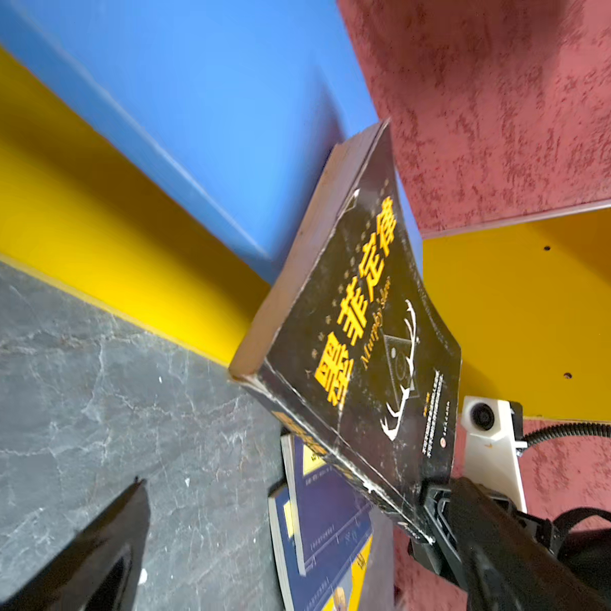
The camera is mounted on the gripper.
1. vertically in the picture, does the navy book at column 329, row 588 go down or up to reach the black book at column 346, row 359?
Up.
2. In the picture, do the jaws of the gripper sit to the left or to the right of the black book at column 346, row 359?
Left.
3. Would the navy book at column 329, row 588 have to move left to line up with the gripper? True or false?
True.
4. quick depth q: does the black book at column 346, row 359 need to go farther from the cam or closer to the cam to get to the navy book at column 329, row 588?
Farther.
